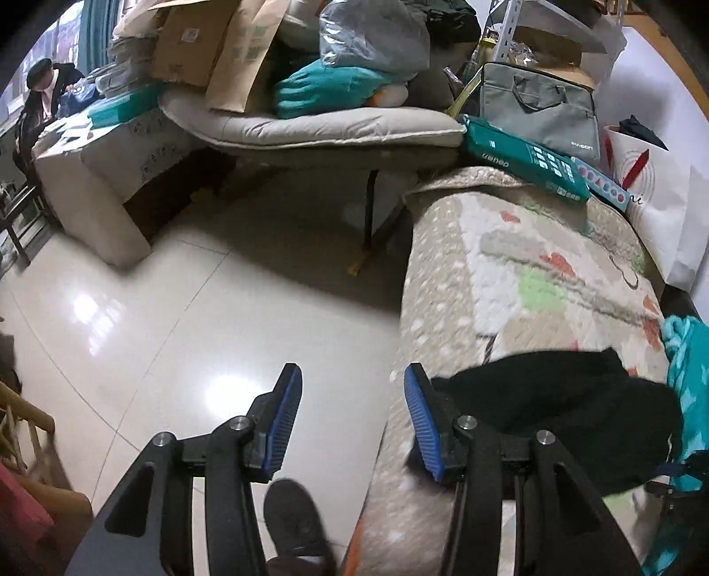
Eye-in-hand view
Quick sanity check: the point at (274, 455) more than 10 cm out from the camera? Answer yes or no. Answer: no
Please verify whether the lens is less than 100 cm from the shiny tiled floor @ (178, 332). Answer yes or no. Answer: yes
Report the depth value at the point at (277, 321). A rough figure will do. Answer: Looks like 64 cm.
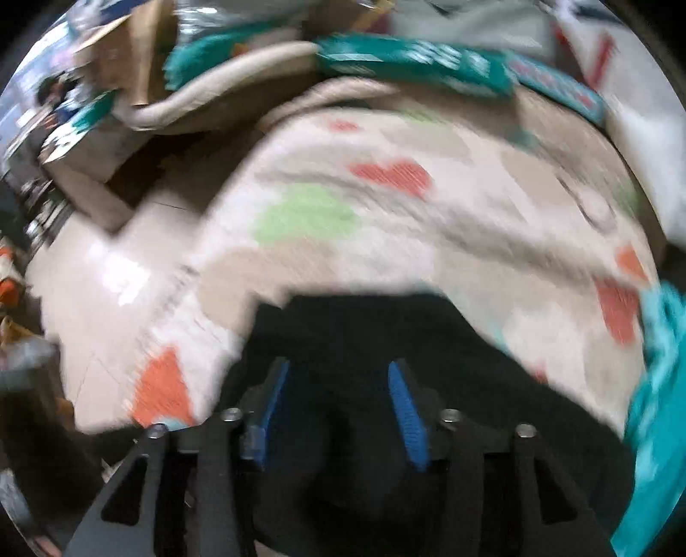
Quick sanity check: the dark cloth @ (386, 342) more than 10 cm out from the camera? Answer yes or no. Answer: yes
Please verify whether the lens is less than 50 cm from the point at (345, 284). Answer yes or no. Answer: yes
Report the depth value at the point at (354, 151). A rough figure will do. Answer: Looks like 28 cm.
